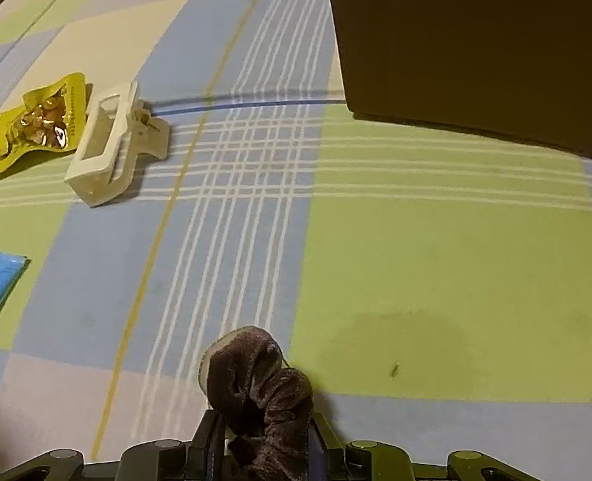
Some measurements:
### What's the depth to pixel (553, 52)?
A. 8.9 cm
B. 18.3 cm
B

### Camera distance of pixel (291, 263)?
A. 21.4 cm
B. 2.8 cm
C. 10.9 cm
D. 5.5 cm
A

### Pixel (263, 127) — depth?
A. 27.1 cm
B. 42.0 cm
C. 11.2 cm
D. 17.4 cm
A

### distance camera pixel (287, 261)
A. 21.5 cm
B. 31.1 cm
A

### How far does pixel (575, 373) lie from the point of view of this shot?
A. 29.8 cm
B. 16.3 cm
B

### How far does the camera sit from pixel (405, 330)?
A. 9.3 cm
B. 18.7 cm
B

